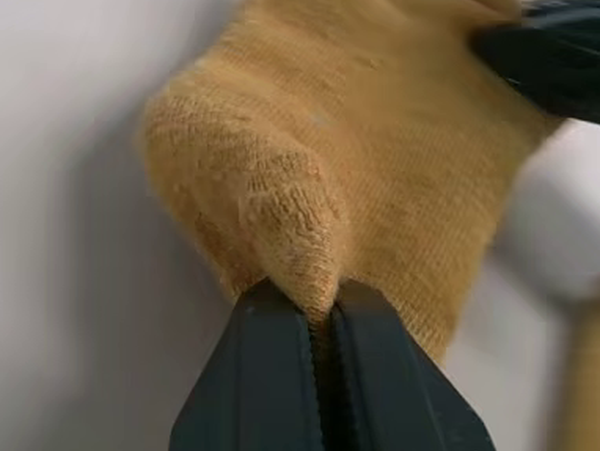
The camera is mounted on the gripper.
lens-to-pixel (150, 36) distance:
155mm
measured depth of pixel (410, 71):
162mm
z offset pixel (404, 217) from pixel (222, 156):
30mm
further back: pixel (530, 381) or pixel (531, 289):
Pixel (531, 289)
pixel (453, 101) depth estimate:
162mm
